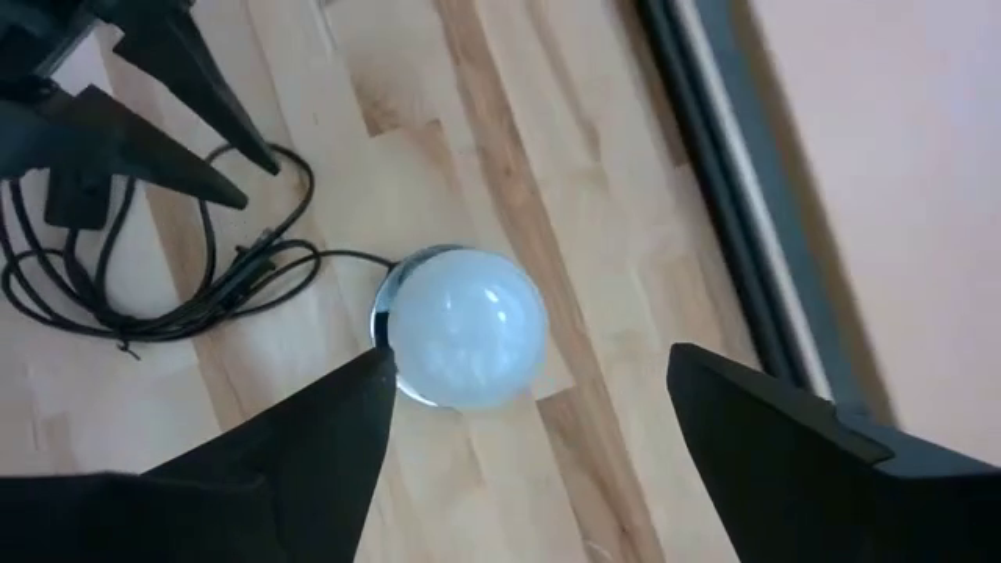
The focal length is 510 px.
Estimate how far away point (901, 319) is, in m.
0.344
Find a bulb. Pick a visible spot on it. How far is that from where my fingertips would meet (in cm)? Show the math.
Where the fingertips would meet: pixel (547, 366), depth ≈ 10.9 cm
Bulb: pixel (466, 310), depth ≈ 17.2 cm
Forward = object depth − fingertip depth = 17.2 − 10.9 = 6.3 cm
Right of the fingertips ≈ -2.1 cm
Down from the fingertips ≈ -0.8 cm
Total distance = √(forward² + right² + down²) = √(6.3² + (-2.1)² + (-0.8)²) = 6.7 cm
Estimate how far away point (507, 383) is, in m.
0.179
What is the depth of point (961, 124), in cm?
35.7
